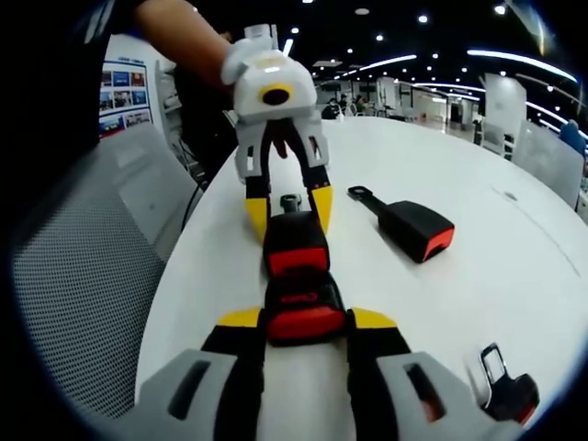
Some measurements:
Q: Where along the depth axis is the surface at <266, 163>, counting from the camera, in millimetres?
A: In this image, the depth of the surface at <266, 163> is roughly 198 mm.
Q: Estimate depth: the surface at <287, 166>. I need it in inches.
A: The camera is separated from the surface at <287, 166> by 15.7 in.
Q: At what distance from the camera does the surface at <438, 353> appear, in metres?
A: The depth of the surface at <438, 353> is 0.082 m.
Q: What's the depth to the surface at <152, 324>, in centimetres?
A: From the viewpoint of this photo, the surface at <152, 324> is 11.7 cm away.
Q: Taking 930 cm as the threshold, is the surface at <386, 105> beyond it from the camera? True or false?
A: False.
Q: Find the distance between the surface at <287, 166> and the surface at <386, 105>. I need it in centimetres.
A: The actual distance between the surface at <287, 166> and the surface at <386, 105> is close to 581.0 cm.
